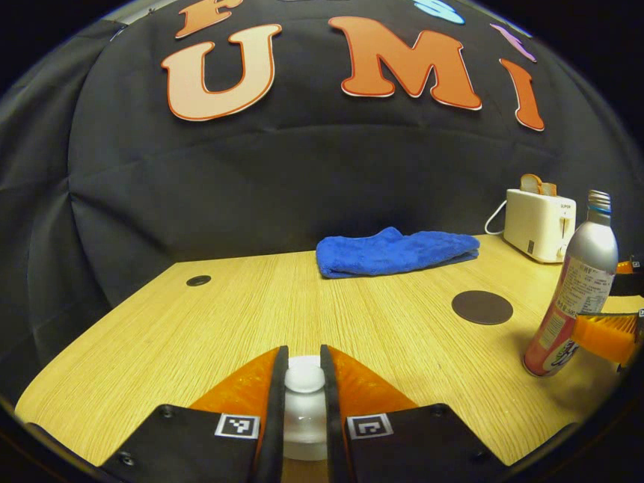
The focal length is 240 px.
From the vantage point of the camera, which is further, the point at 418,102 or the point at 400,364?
the point at 418,102

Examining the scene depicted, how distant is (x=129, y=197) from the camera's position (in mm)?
459

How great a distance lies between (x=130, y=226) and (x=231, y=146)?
14.34 inches

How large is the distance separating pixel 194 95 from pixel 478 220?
81.5cm

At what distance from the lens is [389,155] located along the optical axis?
0.483m

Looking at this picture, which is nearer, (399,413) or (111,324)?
(399,413)

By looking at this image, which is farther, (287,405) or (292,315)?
(292,315)

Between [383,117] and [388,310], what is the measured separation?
1.417ft

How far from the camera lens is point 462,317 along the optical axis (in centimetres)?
26.4

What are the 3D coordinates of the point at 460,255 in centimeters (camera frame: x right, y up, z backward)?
(30.5, -3.0, -46.2)

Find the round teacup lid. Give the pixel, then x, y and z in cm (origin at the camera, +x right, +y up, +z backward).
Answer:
(304, 377), at (-0.7, -7.8, -10.3)

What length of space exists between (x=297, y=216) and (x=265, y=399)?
19.40 inches

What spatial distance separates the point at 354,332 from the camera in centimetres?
26.7

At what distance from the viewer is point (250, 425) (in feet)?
0.183

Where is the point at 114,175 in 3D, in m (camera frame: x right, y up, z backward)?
(-0.523, 0.207, -0.418)

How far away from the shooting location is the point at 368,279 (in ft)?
1.374

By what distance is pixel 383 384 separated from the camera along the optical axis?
9.3 cm

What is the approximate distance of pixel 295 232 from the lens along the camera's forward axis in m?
0.570
